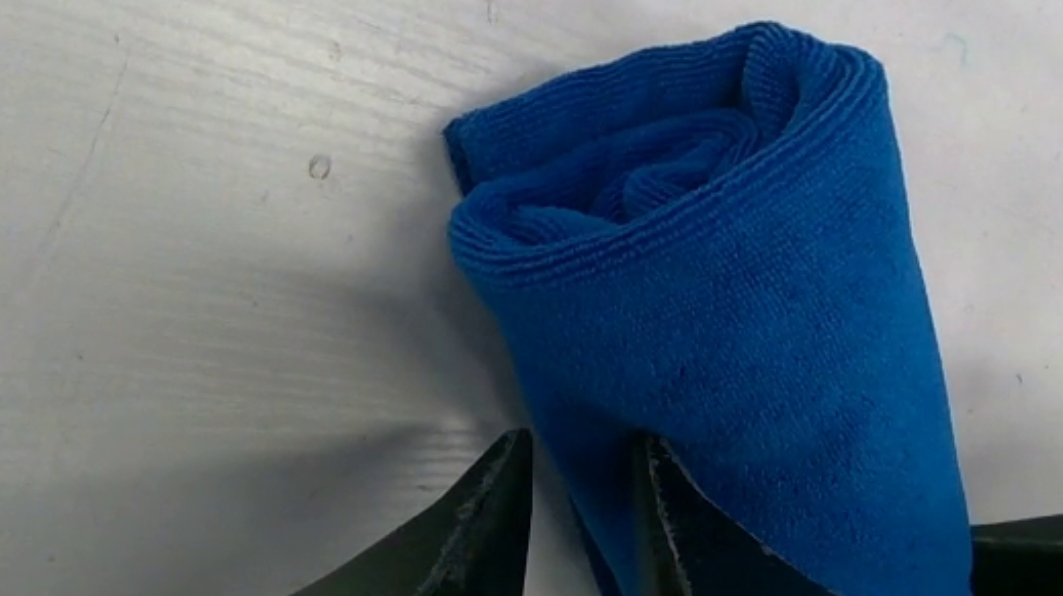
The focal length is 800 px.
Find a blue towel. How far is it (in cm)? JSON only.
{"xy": [681, 222], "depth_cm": 12.3}
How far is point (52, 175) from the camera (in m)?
0.121
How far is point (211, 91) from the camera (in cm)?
13.2
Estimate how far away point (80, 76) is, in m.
0.122
